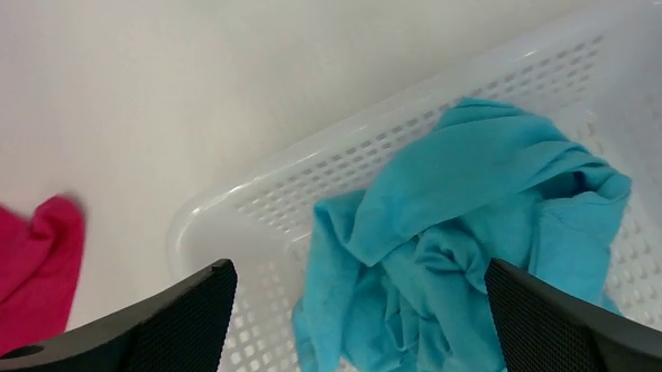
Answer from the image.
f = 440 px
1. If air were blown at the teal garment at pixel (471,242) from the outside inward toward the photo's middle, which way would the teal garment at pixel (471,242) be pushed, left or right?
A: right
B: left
B
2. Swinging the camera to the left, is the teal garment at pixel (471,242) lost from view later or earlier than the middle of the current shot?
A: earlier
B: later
A
